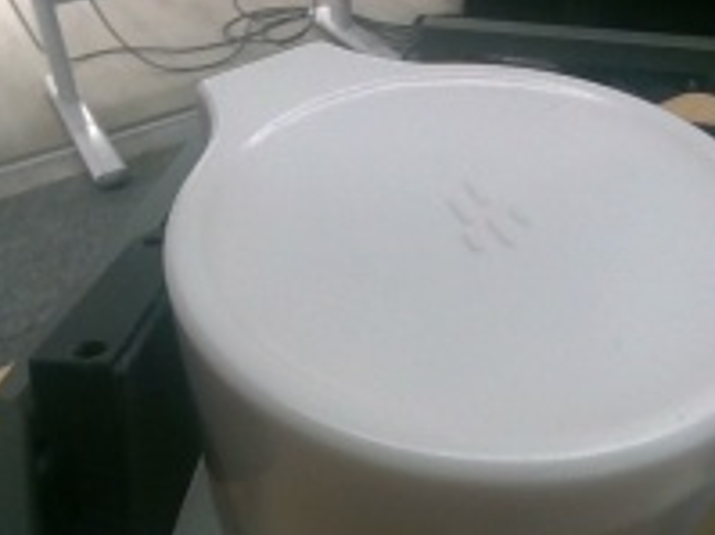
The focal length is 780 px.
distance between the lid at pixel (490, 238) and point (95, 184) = 184 cm
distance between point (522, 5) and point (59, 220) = 107 cm
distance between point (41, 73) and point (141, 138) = 47 cm
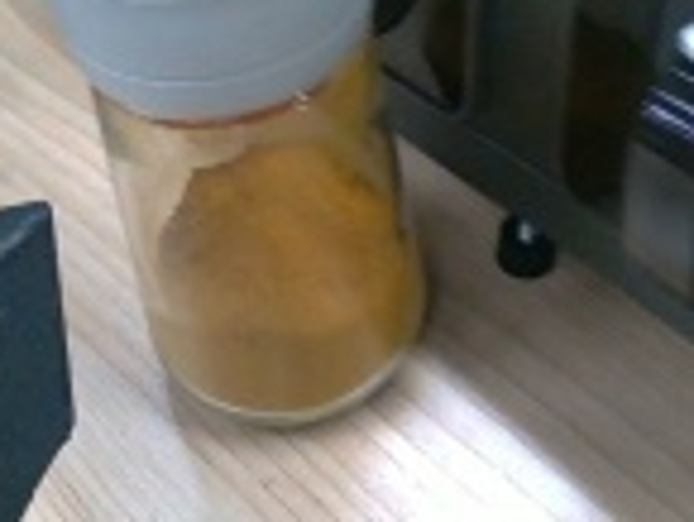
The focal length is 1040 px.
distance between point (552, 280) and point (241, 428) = 8 cm
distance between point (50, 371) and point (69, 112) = 24 cm
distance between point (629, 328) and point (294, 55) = 12 cm
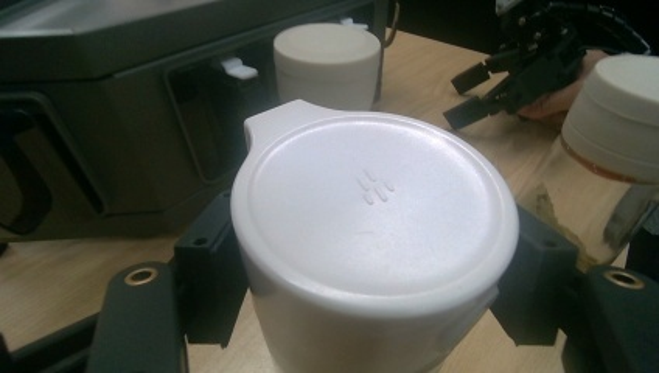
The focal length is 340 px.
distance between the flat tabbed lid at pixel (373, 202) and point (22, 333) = 23 cm
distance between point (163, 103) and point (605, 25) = 39 cm
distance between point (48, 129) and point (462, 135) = 33 cm
